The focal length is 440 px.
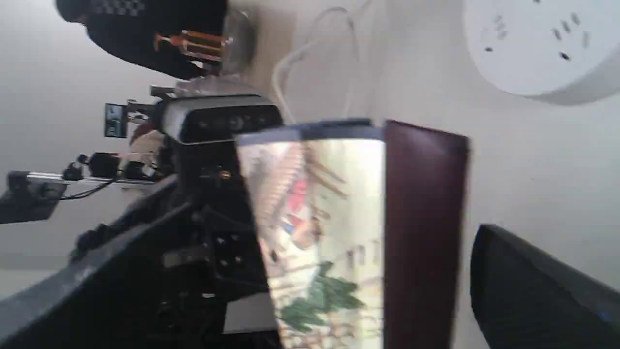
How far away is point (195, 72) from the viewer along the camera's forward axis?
5.803ft

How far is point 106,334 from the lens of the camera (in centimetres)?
9.0

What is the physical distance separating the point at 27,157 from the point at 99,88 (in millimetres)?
729

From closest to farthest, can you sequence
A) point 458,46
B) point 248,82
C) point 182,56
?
point 458,46 < point 248,82 < point 182,56

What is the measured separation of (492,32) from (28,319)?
30.1 centimetres

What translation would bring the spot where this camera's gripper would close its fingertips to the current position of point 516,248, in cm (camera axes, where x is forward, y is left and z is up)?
(-2.3, -4.5, 0.7)

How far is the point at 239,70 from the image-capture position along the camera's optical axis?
1.41 meters

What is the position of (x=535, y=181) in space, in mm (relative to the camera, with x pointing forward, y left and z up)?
(293, -149, -21)

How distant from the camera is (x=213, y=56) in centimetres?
154.9

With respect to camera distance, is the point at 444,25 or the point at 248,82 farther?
the point at 248,82

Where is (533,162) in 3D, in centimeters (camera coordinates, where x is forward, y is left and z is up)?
(29.6, -14.9, -0.9)

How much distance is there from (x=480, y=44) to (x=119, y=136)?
11.228 feet

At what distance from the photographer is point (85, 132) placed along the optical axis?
327.3 centimetres

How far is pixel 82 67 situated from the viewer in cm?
315.4

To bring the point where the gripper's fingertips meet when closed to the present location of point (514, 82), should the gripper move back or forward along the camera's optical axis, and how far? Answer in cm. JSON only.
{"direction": "forward", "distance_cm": 15.3}

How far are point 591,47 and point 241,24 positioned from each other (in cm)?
122.9

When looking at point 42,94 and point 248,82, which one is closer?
point 248,82

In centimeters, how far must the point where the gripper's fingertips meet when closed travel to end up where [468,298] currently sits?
26.6

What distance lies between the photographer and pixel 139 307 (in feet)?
0.34

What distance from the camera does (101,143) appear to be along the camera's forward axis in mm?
3322

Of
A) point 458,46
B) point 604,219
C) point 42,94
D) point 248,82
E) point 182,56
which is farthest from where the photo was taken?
point 42,94

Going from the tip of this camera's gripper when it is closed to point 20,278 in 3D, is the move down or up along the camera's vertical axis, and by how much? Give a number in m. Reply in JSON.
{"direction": "down", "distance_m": 0.969}

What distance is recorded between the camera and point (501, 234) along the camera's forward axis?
0.352 ft

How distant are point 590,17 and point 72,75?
11.476 ft

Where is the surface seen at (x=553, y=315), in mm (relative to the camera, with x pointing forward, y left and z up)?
(81, -44, -31)

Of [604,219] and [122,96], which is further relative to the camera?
[122,96]

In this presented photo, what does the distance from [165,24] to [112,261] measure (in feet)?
5.79
